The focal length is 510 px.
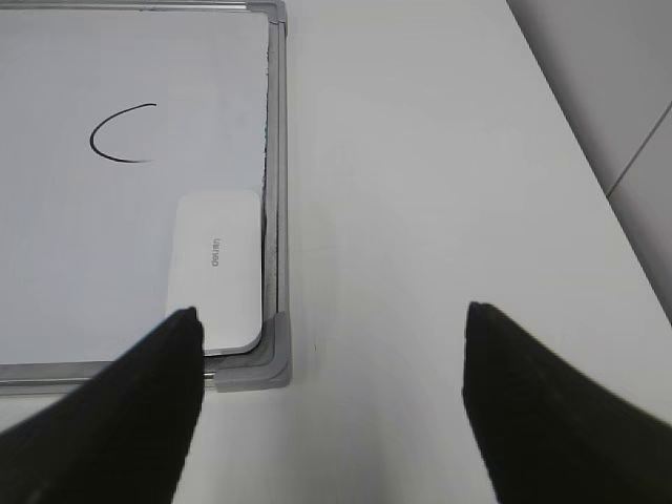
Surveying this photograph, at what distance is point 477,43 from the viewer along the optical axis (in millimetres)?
582

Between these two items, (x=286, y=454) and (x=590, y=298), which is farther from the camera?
(x=590, y=298)

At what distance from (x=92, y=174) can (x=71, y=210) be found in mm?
39

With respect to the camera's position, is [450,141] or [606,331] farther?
[450,141]

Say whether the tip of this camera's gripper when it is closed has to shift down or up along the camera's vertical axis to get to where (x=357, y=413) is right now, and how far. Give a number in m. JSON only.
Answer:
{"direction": "down", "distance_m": 0.088}

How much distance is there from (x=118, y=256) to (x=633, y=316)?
0.38m

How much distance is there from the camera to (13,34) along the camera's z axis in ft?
1.76

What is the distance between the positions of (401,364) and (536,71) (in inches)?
14.74

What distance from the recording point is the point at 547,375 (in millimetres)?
88

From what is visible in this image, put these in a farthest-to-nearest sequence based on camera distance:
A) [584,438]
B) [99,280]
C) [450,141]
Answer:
[450,141] > [99,280] > [584,438]

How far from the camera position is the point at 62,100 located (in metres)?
0.48

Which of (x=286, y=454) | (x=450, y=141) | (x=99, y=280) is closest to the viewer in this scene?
(x=286, y=454)

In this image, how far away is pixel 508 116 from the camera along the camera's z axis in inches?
20.02

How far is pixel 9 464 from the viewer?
6.3 centimetres

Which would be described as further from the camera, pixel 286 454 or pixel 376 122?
pixel 376 122

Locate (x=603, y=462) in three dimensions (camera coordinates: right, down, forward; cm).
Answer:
(3.4, 2.9, 6.6)

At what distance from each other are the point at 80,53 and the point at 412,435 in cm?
47.9

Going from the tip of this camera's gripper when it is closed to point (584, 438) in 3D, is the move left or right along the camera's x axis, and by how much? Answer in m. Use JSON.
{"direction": "right", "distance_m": 0.035}

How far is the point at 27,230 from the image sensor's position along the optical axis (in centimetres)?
38.9

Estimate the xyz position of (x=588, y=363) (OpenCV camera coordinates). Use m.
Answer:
(0.170, 0.089, 0.353)

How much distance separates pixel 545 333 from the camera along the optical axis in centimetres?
36.5

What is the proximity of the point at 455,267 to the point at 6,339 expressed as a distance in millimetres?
313

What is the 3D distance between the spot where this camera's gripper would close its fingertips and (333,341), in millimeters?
237

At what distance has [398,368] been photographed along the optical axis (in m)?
0.34

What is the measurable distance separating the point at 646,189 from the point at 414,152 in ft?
0.62

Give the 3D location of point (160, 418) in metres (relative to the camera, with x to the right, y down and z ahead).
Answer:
(-0.032, 0.033, 0.092)

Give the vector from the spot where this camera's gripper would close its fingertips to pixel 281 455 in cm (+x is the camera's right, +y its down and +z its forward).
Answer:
(-3.2, 10.6, 18.6)
